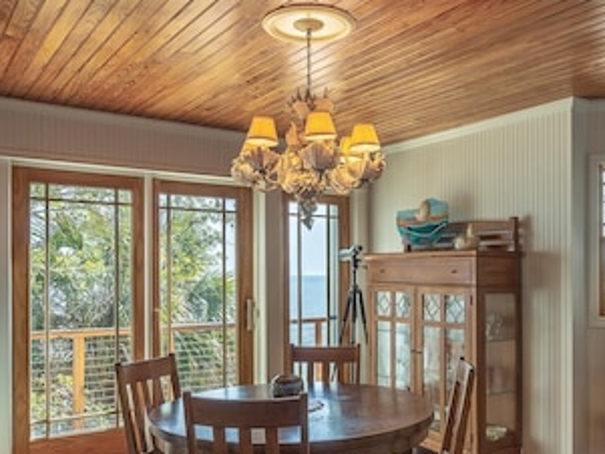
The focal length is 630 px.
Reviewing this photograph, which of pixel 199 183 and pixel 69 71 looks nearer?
pixel 69 71

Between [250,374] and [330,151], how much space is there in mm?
2930

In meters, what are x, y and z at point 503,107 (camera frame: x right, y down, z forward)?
(1.38, -0.81, 4.23)

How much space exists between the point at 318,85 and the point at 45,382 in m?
2.70

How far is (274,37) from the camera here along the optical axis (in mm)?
2962

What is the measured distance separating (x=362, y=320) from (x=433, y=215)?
1.23 meters

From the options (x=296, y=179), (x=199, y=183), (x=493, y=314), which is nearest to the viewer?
(x=296, y=179)

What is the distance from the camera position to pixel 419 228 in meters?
4.68

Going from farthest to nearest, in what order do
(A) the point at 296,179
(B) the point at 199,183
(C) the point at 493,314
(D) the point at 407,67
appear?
(B) the point at 199,183 → (C) the point at 493,314 → (D) the point at 407,67 → (A) the point at 296,179

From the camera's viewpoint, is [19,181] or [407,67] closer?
[407,67]

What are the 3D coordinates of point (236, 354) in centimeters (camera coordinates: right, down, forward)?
(-52, 103, 499)

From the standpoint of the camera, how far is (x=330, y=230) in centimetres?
572

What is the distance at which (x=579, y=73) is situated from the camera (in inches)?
138

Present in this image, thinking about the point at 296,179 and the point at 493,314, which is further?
the point at 493,314

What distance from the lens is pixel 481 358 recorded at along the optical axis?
3965 mm

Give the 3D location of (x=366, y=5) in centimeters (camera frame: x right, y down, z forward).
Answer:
(27, -91, 265)

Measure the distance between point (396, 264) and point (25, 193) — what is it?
2.63 m

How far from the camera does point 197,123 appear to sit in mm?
4853

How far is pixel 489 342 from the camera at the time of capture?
4.11m

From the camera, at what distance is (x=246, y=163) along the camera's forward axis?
2.85 meters

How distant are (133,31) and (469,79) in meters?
1.85

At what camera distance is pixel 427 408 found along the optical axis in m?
2.73

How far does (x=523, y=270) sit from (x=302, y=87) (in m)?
1.96
